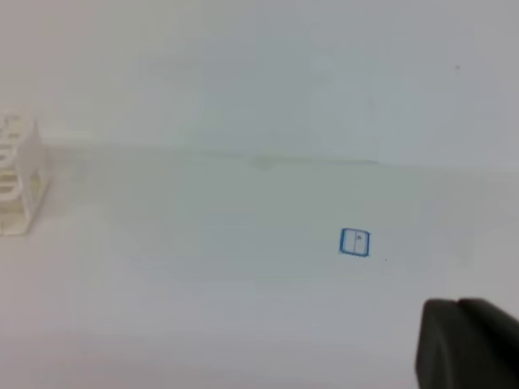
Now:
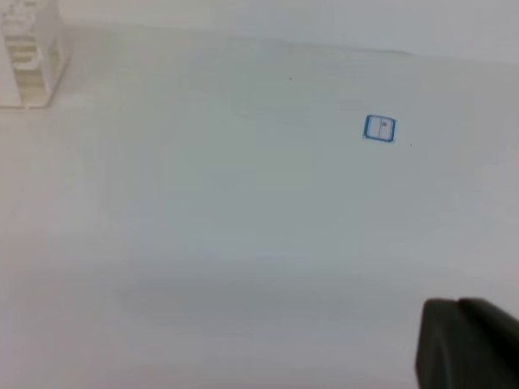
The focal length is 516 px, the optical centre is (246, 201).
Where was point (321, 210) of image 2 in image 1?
[301, 333]
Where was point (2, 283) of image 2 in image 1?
out of view
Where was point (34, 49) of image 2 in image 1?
[15, 178]
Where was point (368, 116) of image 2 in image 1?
[343, 230]
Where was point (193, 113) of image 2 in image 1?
[172, 233]
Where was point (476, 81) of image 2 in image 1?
[443, 190]
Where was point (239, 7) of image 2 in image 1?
[215, 126]
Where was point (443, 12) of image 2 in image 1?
[407, 126]
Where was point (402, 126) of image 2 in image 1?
[376, 238]
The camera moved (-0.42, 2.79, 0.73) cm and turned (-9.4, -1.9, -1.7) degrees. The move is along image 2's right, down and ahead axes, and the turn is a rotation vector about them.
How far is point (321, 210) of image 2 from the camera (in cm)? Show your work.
Same point in image 1: (301, 333)
Lens distortion: small
Corrected for the turn = (301, 333) rotated by (9.4, 1.9, 1.7) degrees = (314, 248)
Disparity in y = 248 - 210 = 38 px
Pixels from centre = 248 - 201 = 47 px
Depth = (focal length * move down - pixels from centre * move ahead) / disparity = (516 * 2.79 - 47 * 0.73) / 38 = (1439.64 - 34.31) / 38 = 1405.33 / 38 = 37.0 cm
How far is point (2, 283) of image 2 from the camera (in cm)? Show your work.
Same point in image 1: out of view, so can't triangulate
Depth by eye: about 29.9 cm
